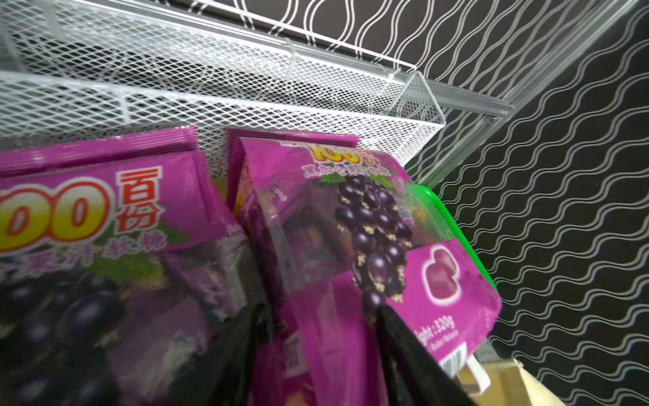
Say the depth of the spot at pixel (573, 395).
About 20.8 in.
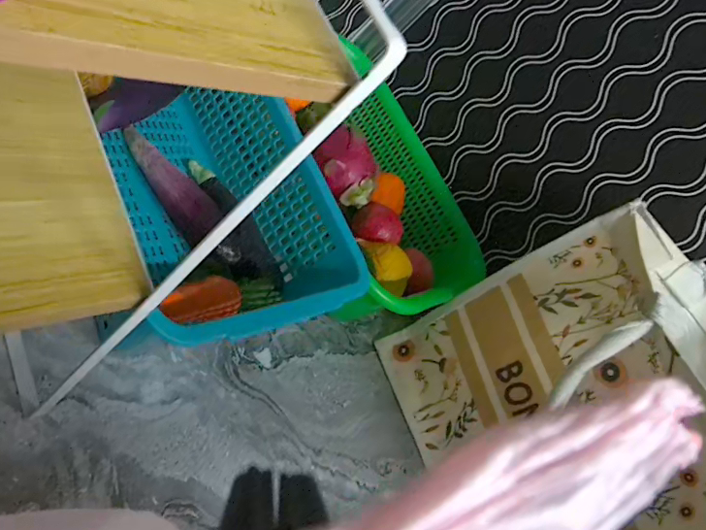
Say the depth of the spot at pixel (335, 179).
About 29.8 in.
